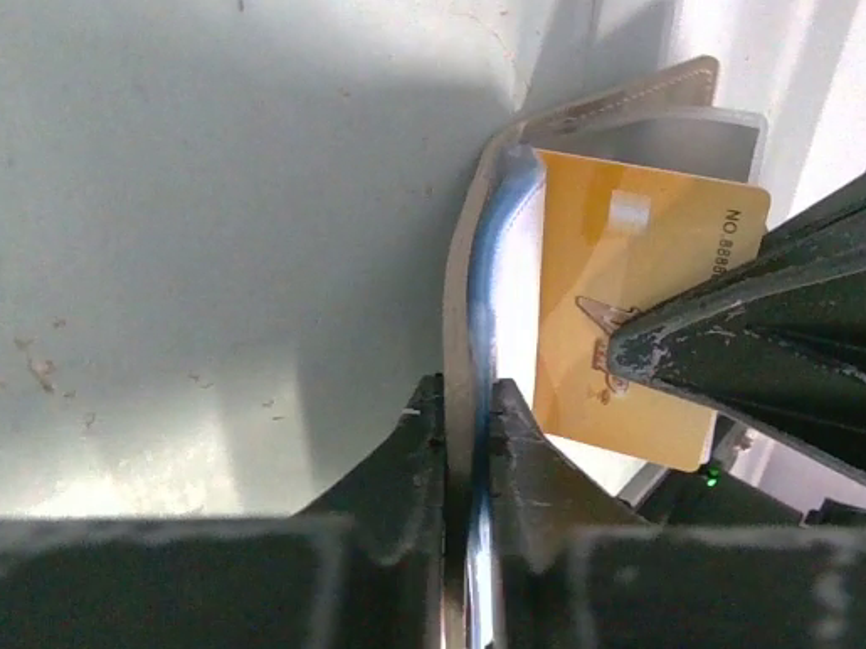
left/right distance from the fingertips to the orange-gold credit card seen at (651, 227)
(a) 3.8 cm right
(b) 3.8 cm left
(a) 3.8 cm right
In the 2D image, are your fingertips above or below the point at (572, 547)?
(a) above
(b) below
(a) above
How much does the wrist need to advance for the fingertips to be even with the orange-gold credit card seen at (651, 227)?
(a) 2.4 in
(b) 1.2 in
(b) 1.2 in
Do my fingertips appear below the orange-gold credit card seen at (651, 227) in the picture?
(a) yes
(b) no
(a) yes
